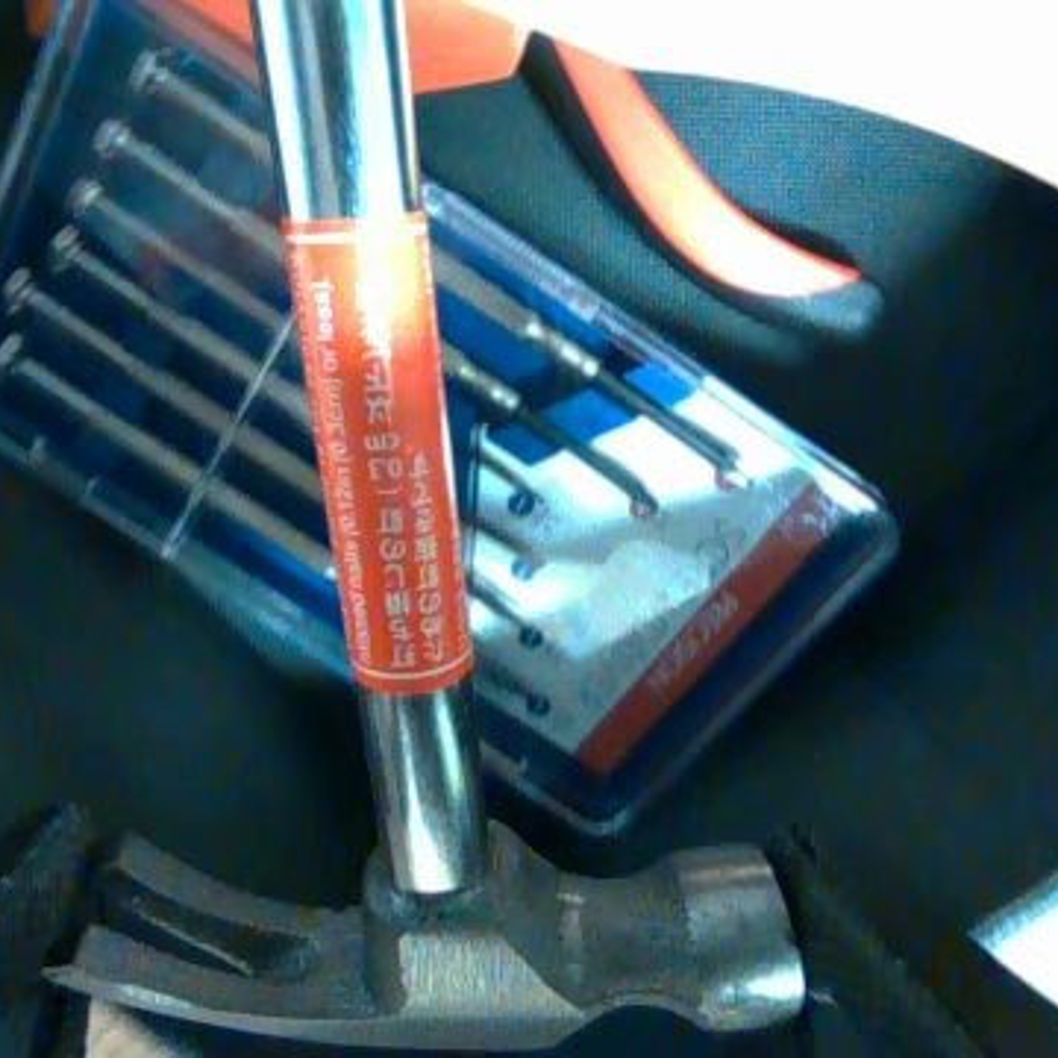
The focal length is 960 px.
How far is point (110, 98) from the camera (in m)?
0.126
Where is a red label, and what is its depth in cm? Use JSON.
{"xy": [357, 260], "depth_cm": 6.8}
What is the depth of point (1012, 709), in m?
0.107
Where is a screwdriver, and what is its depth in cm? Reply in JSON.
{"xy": [154, 77], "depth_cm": 12.5}
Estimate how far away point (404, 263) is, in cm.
6.9
